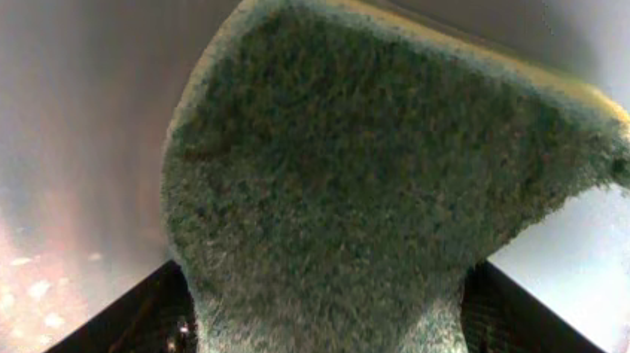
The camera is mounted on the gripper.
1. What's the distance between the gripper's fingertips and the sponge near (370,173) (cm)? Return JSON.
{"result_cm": 3.0}
